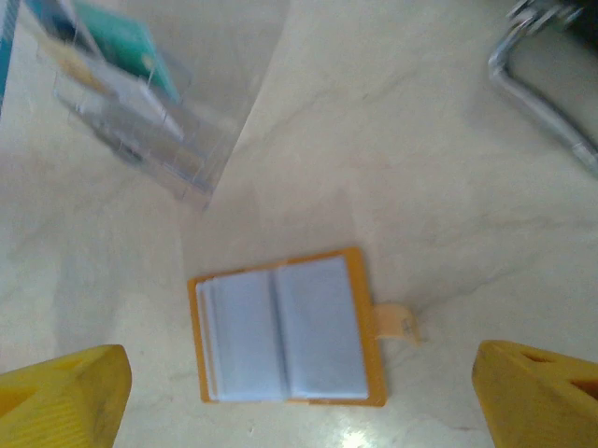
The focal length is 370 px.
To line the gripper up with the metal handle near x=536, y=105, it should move 13.2 cm right and 4.3 cm up.
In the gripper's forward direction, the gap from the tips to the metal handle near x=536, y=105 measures 14.4 cm.
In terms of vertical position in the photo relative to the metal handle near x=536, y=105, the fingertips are further down.
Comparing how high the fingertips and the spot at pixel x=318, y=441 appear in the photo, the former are higher.
